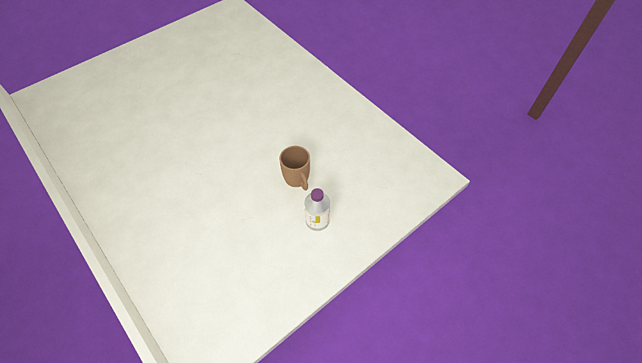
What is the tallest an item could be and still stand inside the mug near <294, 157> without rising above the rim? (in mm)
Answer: 90
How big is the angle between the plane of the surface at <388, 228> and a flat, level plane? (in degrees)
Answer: 0
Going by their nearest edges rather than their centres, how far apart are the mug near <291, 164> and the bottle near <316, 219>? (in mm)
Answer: 43
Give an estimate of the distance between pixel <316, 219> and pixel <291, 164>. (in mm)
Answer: 214
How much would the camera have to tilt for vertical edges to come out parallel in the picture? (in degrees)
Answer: 56
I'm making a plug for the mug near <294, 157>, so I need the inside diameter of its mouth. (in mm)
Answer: 72
